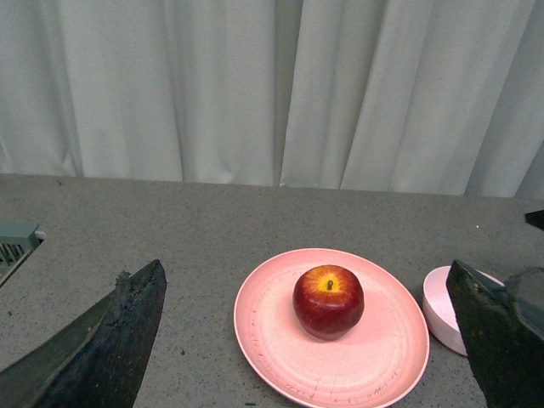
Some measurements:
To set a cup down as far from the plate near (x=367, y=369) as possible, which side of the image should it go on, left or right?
Left
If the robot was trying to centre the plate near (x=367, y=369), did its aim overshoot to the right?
No
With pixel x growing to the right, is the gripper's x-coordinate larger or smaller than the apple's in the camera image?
Smaller
